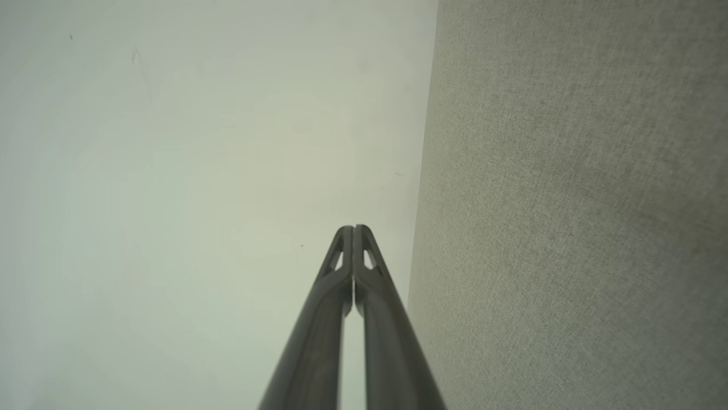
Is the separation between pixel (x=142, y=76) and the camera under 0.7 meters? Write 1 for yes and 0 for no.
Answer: 1
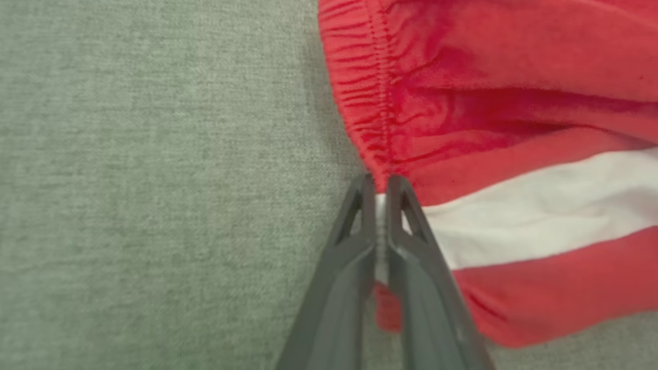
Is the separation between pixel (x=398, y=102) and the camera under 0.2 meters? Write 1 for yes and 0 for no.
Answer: 1
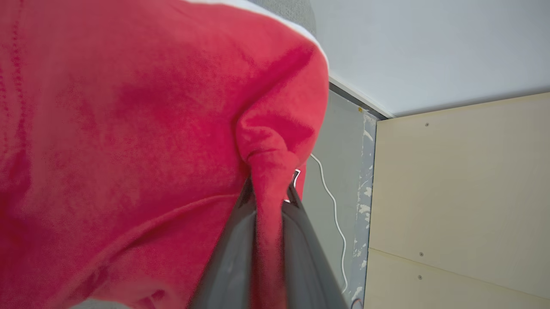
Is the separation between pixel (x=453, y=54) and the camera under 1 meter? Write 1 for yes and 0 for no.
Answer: 1
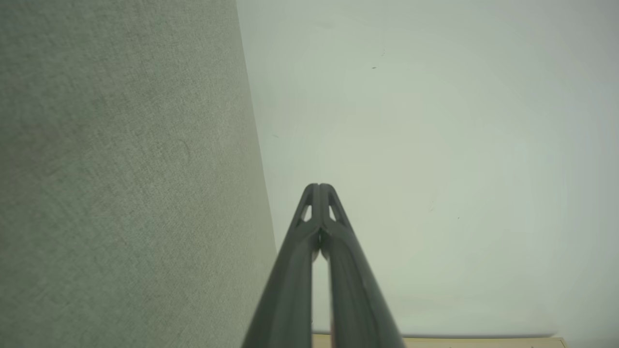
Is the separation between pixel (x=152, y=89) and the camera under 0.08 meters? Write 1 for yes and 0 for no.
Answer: 0
